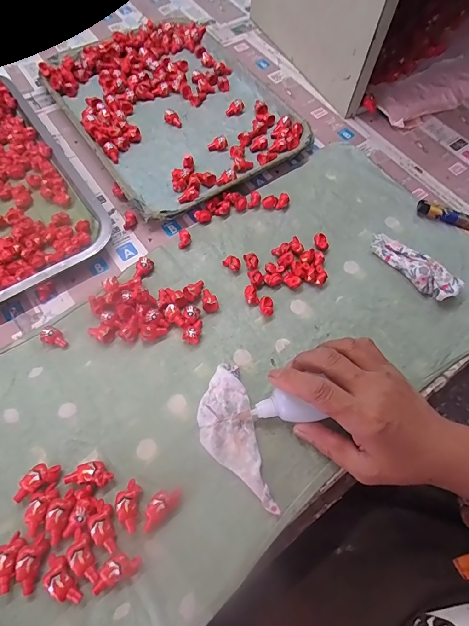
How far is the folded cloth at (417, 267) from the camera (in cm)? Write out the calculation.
Endpoints: (373, 239), (457, 295)
True size: about 11.4 cm
Apparent size = sqrt((457 - 373)^2 + (295 - 239)^2) = 101 px
Focal length: about 360 px
Depth = focal length * true size / apparent size = 360 * 11.4 / 101 = 40.6 cm
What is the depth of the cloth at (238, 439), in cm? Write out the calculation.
Endpoints: (226, 365), (266, 510)
True size: about 13.5 cm
Apparent size = sqrt((266 - 226)^2 + (510 - 365)^2) = 150 px
Depth = focal length * true size / apparent size = 360 * 13.5 / 150 = 32.4 cm
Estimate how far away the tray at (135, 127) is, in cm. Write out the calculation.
Endpoints: (117, 31), (231, 188)
True size: about 26.7 cm
Apparent size = sqrt((231 - 117)^2 + (188 - 31)^2) = 194 px
Depth = focal length * true size / apparent size = 360 * 26.7 / 194 = 49.5 cm
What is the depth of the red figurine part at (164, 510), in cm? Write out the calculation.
Endpoints: (180, 490), (143, 529)
True size: about 4.4 cm
Apparent size = sqrt((180 - 143)^2 + (529 - 490)^2) = 54 px
Depth = focal length * true size / apparent size = 360 * 4.4 / 54 = 29.3 cm
